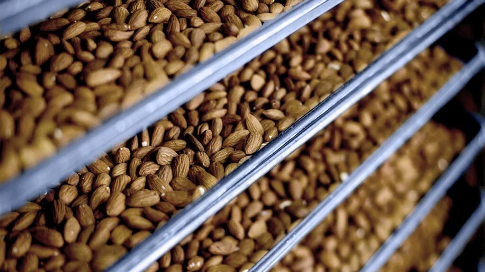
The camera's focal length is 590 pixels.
proximity winner the brown almond near <102, 76> vs the spot at pixel <15, 185> - The spot at pixel <15, 185>
proximity winner the spot at pixel <282, 199> vs the almond near <143, 198> - The almond near <143, 198>
the spot at pixel <289, 22> range from camera - 15.8 inches
